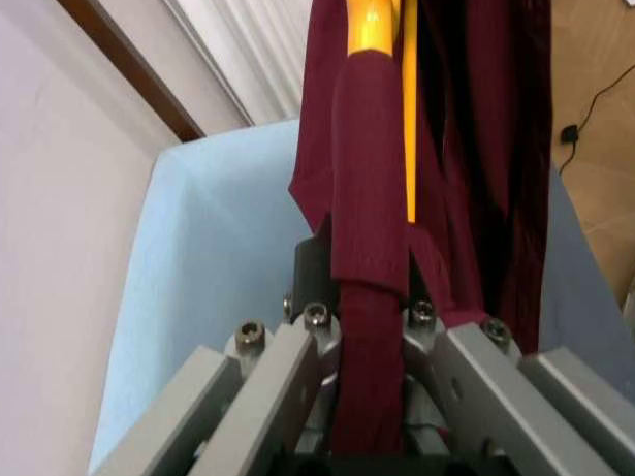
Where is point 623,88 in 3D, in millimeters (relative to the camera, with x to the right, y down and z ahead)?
(942, -346, 1030)

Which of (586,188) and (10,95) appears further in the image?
(586,188)

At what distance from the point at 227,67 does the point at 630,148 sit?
4.113 ft

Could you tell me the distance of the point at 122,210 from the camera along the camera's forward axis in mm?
650

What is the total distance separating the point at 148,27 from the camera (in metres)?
0.883

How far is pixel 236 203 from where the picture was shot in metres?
0.703

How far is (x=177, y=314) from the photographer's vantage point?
21.63 inches

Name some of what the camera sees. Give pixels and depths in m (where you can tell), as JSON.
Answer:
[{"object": "wooden floor", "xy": [605, 112], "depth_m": 1.029}, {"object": "hanger", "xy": [383, 50]}]

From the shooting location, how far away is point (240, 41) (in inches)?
44.28

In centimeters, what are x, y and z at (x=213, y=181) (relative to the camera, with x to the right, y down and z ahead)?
(-21.1, -8.6, 67.4)

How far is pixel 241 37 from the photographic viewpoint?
1121 mm

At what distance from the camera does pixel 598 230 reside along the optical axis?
92.9cm

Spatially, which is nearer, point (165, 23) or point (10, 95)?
point (10, 95)

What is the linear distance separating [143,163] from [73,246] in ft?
0.782

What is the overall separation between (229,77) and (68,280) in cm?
81.3

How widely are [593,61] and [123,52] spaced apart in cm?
137.0

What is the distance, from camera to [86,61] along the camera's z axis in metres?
0.672
